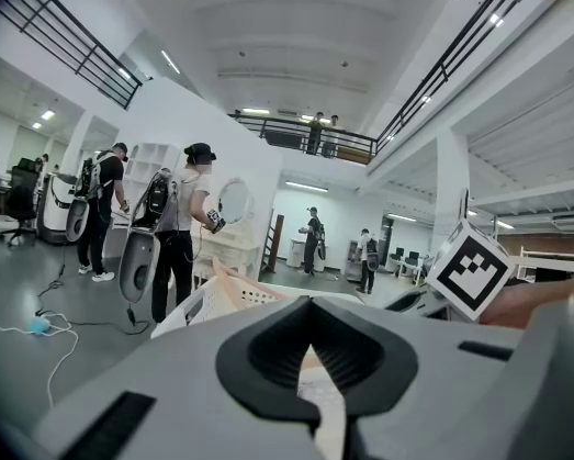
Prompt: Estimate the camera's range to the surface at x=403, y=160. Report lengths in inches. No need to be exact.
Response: 77 in

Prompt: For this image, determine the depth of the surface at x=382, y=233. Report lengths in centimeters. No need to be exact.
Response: 457 cm

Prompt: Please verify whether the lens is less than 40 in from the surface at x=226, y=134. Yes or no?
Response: no

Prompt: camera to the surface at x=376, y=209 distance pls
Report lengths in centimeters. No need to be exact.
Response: 462 cm

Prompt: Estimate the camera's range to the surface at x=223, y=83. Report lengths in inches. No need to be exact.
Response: 194 in

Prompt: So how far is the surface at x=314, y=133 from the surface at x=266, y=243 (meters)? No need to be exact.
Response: 3.13 m

